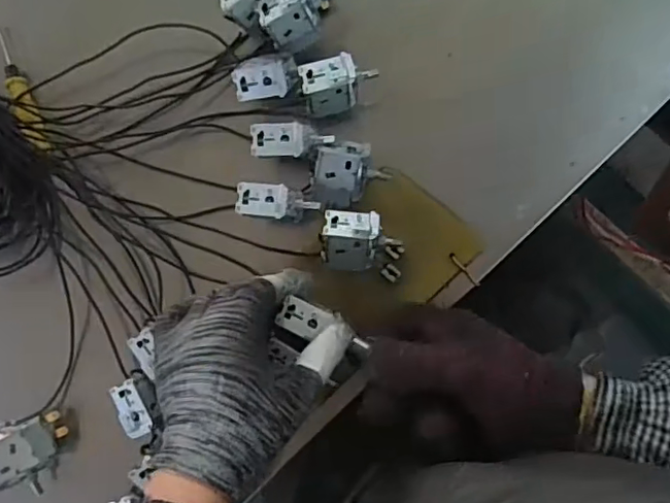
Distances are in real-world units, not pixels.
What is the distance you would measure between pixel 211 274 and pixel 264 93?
149 mm

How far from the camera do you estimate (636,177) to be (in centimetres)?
111.9

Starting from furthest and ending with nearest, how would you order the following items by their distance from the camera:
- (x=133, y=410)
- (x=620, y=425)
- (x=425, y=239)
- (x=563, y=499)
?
(x=425, y=239) > (x=133, y=410) > (x=620, y=425) > (x=563, y=499)

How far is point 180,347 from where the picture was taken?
0.38m

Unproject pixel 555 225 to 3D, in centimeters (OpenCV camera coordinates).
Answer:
(21.3, -2.5, 58.2)

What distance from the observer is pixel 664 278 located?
1081mm

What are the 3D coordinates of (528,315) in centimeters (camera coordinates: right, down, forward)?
(17.2, 5.7, 53.6)

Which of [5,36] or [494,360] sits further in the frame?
[5,36]

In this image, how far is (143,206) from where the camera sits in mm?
479

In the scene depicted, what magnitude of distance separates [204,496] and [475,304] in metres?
0.30

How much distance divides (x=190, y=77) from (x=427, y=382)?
30.8 cm

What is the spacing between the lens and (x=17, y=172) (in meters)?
0.48

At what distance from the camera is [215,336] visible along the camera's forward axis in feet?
1.17

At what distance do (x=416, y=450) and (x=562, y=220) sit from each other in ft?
0.99

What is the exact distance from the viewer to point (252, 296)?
0.38 meters

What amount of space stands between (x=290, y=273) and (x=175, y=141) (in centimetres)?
16.9

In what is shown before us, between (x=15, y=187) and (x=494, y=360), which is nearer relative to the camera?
(x=494, y=360)

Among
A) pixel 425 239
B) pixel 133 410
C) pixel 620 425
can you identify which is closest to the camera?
pixel 620 425

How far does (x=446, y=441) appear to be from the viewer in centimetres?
38.1

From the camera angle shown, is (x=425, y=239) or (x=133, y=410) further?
(x=425, y=239)

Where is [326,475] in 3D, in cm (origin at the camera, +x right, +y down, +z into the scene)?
(-0.7, 17.9, 47.9)

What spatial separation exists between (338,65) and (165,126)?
0.531 ft

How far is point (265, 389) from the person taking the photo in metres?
0.35
